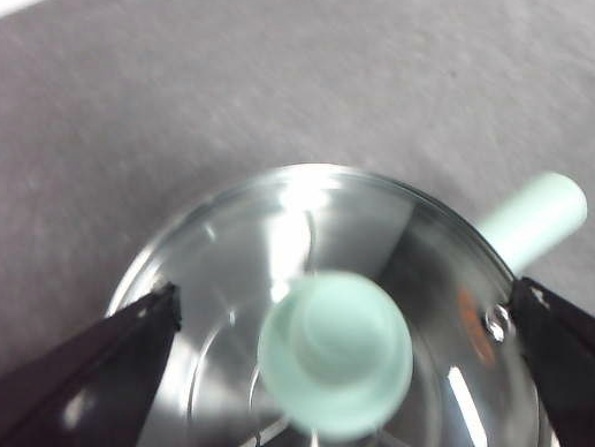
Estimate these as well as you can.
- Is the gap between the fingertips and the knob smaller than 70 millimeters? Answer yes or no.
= Yes
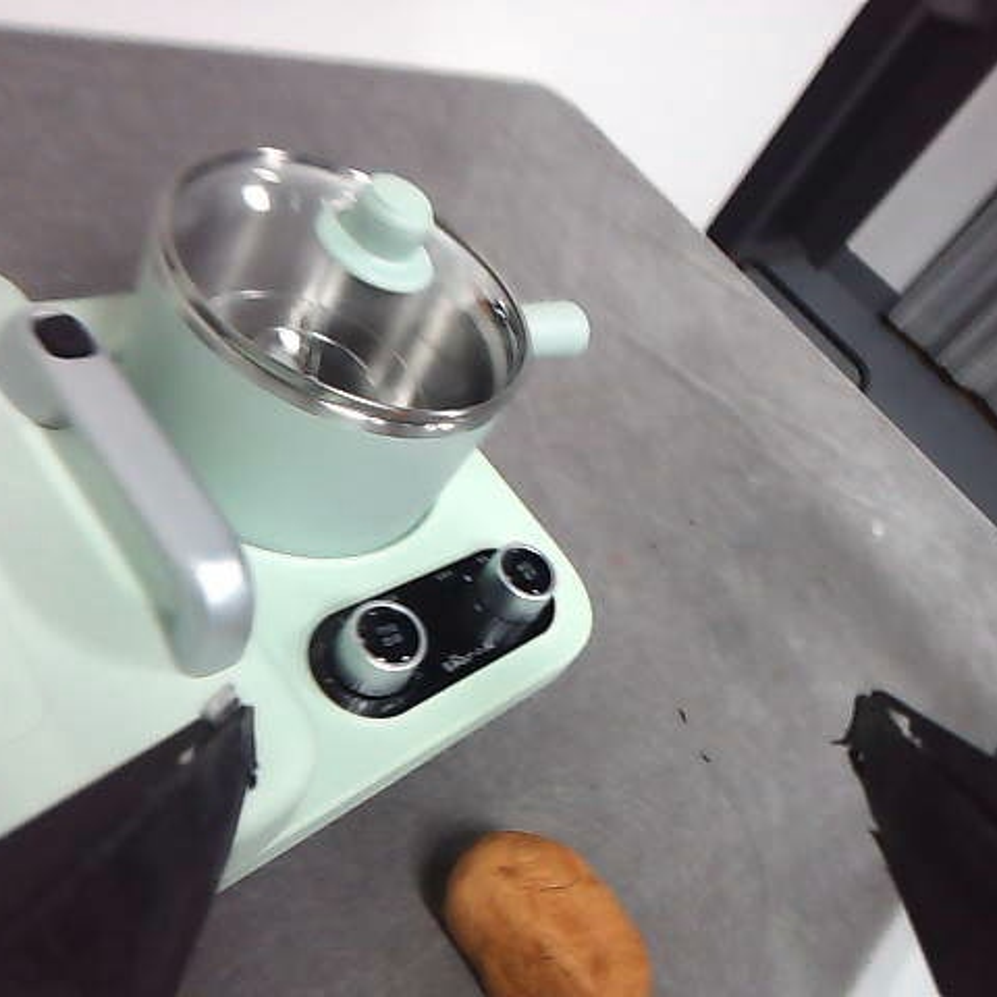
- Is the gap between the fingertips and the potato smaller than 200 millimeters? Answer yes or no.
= No
